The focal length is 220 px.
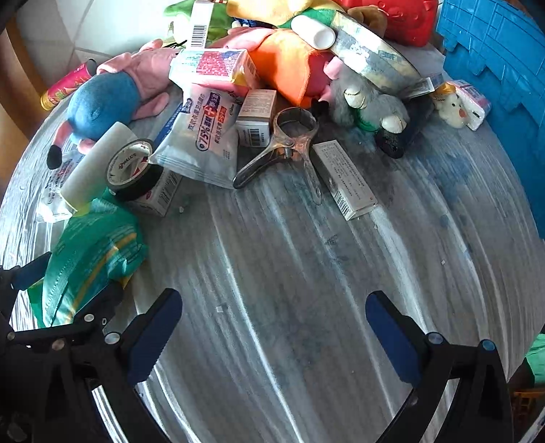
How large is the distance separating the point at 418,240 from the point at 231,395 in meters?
0.190

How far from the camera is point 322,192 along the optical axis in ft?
0.595

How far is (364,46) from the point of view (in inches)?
5.44

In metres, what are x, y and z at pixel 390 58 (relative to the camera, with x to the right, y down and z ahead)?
(0.103, -0.143, 0.135)

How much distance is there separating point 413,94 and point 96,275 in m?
0.365

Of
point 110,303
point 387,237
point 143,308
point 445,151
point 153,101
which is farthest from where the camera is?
point 153,101

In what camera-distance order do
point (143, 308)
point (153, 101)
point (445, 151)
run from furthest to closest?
point (153, 101) > point (445, 151) > point (143, 308)

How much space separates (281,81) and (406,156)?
15.5 cm

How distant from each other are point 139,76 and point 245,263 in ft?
0.859

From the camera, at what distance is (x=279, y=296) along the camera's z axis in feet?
0.481

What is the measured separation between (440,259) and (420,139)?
15.1cm

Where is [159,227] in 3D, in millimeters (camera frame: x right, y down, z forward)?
(-95, 5, 170)

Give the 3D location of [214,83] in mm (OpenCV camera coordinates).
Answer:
(-55, -132, 178)

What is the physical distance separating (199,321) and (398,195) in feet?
0.641

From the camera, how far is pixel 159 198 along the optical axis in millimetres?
167

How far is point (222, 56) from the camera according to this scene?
0.539 ft

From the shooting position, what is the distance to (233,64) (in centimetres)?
16.5

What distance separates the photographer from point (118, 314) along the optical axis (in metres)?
0.138

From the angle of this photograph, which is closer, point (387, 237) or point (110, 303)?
point (110, 303)

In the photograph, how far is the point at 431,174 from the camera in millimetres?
192

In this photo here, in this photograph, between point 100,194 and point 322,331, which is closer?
point 322,331

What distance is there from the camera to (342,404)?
0.110m
